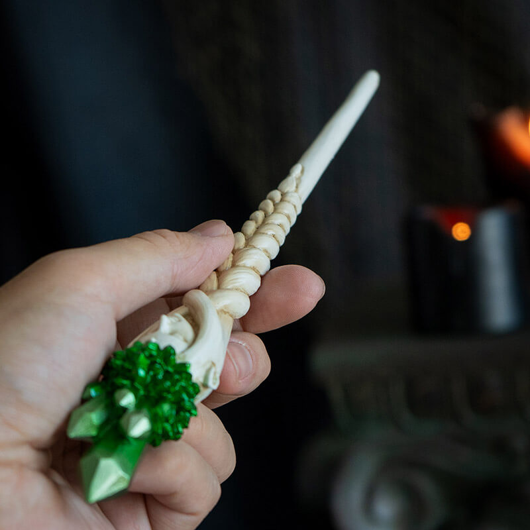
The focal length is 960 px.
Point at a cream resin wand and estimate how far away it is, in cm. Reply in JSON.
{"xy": [193, 328], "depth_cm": 36.0}
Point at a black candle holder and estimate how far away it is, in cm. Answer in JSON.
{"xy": [467, 269], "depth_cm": 60.1}
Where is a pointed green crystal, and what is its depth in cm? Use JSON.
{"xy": [109, 468], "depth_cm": 32.3}
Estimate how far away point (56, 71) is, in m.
0.760
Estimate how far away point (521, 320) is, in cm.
62.5
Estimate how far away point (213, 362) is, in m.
0.352
